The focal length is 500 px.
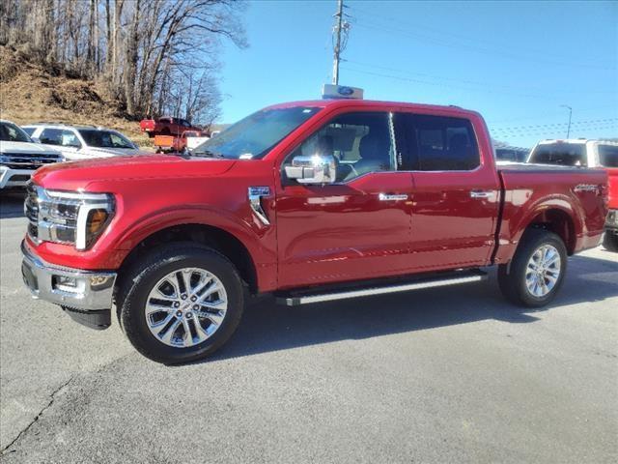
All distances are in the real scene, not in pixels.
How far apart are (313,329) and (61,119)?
31397 millimetres

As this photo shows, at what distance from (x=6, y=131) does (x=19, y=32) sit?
101 feet

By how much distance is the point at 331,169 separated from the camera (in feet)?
12.2

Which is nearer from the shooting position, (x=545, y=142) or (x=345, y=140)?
(x=345, y=140)

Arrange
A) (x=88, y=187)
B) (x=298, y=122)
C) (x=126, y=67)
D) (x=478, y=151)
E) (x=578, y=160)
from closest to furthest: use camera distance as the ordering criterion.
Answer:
(x=88, y=187)
(x=298, y=122)
(x=478, y=151)
(x=578, y=160)
(x=126, y=67)

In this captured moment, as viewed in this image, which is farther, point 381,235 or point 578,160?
point 578,160

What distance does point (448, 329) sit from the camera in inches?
181

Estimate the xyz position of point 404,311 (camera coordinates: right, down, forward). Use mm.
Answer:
(962, 806, 5023)

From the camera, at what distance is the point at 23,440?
267 cm

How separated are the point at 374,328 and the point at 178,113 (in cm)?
5754

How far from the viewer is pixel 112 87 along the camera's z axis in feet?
122

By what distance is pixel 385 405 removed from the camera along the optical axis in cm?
317

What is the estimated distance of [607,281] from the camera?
681 cm

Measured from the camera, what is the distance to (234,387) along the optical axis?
3.32 metres

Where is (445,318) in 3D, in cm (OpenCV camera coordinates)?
(135, 85, 489)

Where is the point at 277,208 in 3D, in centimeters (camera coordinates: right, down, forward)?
(-24, -18, 376)

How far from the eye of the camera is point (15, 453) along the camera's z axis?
255 cm

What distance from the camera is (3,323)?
13.9ft

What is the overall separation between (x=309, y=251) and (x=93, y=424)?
1.93 m

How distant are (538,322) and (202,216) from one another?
350cm

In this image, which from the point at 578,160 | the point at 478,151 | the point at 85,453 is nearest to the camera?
the point at 85,453

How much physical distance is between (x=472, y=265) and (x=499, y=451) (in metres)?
2.46

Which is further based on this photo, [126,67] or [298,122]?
[126,67]
